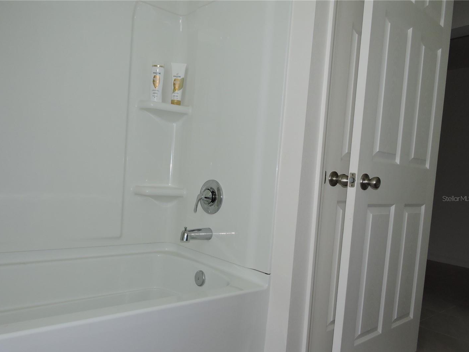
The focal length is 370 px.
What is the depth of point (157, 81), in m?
1.961
